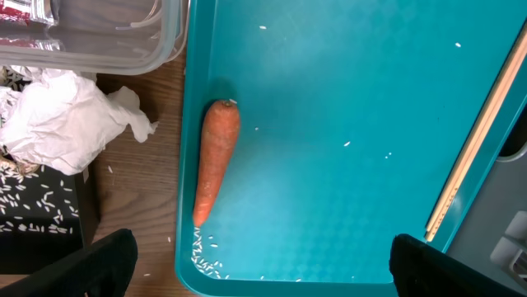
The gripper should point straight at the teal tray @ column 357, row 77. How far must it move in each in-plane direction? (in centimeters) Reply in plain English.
8.1cm to the right and 2.6cm up, then it's aligned.
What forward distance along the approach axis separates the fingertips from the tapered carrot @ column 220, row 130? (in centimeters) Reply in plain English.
Approx. 12.3cm.
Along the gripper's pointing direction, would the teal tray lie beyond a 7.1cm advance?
Yes
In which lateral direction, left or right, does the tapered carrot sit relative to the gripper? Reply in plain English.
I'm going with left.
